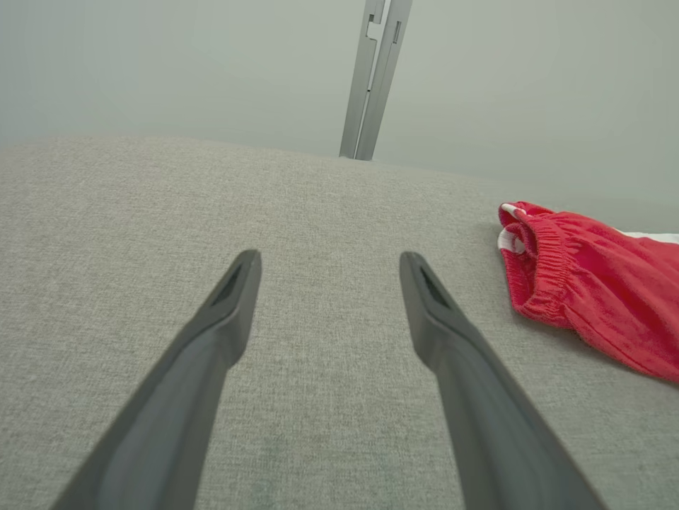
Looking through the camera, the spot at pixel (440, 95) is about 66.5 cm away.
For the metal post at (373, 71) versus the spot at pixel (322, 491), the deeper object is the metal post at (373, 71).
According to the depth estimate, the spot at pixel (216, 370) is 7.3 cm from the camera.
